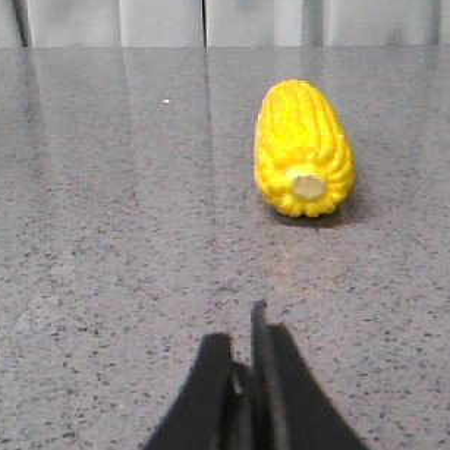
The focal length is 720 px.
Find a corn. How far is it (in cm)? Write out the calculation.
Pixel: (302, 147)
Edges: (255, 148), (349, 148)
Size in pixels = 349 - 255 = 94 px
Physical size: about 5.0 cm
Depth = focal length * physical size / size in pixels = 720 * 5.0 / 94 = 38.3 cm
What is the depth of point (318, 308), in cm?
30.4
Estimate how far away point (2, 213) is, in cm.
39.8
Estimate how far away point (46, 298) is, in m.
0.317
